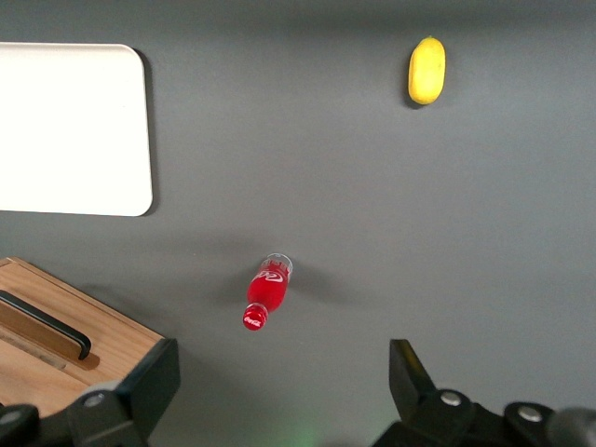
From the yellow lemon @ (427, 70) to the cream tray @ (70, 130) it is 56.6 cm.
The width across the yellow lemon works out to 5.0 cm.
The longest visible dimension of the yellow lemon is 9.2 cm.
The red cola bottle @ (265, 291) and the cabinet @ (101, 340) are 31.2 cm apart.
